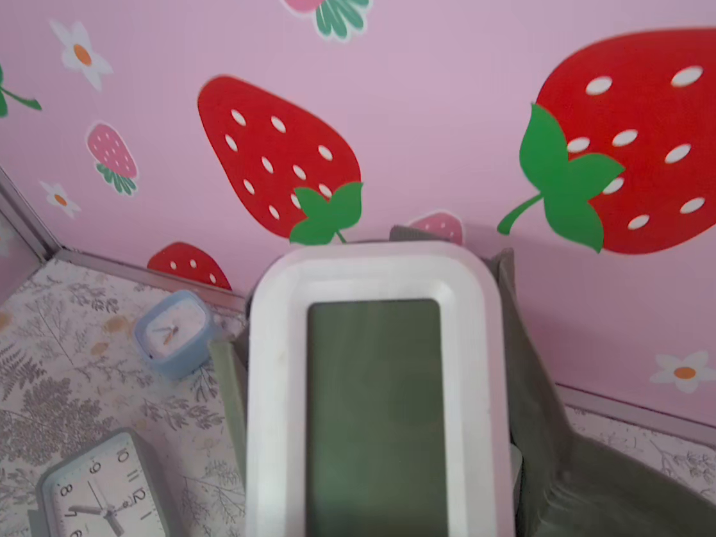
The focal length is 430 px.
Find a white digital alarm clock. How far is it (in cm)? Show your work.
Location: (356, 389)
Opposite edges: (247, 480), (511, 480)
Apparent size = 511 - 247 = 264 px
Actual size ≈ 4.8 cm
Depth = focal length · actual size / apparent size = 430 · 4.8 / 264 = 7.8 cm
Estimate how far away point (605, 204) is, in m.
0.35
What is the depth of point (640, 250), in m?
0.37
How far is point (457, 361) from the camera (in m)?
0.08
